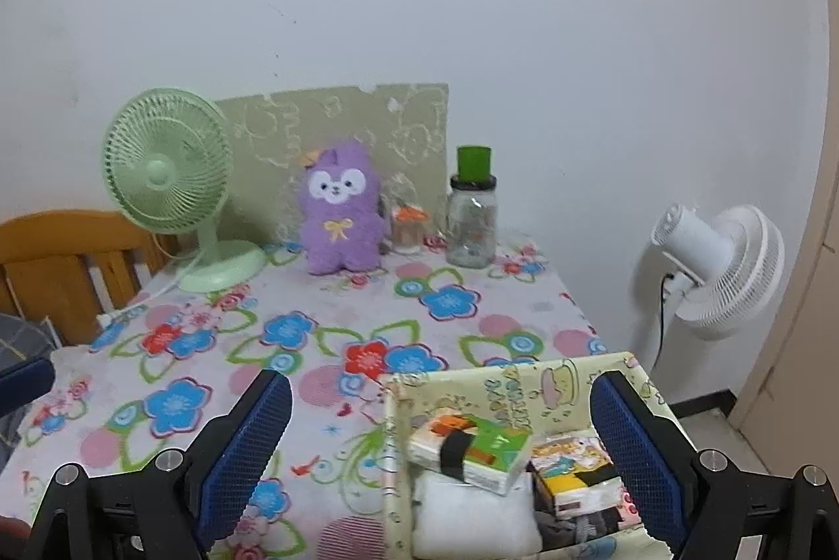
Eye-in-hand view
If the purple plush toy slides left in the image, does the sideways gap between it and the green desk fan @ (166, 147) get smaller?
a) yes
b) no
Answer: a
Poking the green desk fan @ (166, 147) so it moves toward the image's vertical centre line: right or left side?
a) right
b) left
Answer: b
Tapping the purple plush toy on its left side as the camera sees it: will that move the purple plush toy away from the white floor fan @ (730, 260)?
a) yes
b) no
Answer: b
